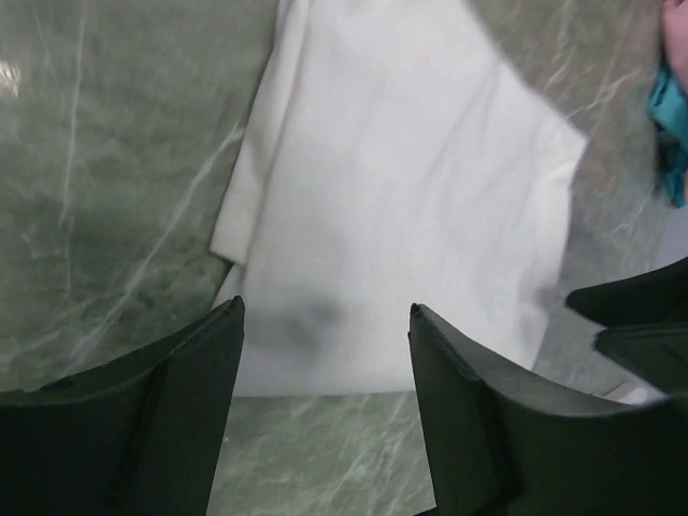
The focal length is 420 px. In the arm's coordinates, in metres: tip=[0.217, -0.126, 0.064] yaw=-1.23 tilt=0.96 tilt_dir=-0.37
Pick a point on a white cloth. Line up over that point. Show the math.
White cloth: pixel (402, 176)
Spot straight below the gripper: (262, 286)
Gap right in the picture ≈ 0.077 m
Gap up in the picture ≈ 0.046 m
Picture right, in the arm's axes = (cos(yaw), sin(yaw)) = (cos(-1.23), sin(-1.23)) = (0.334, -0.942)
Picture up, in the arm's axes = (-sin(yaw), cos(yaw)) = (0.942, 0.334)
Move = gap right * picture right + gap up * picture up = 0.077 * (0.334, -0.942) + 0.046 * (0.942, 0.334) = (0.069, -0.057) m
New position = tip + move = (0.217, -0.126) + (0.069, -0.057) = (0.286, -0.183) m
Length of the move = sqrt(0.069^2 + (-0.057)^2) = 0.089 m
Lined up to begin with (within 0.02 m)? 0.089 >= 0.02, so no
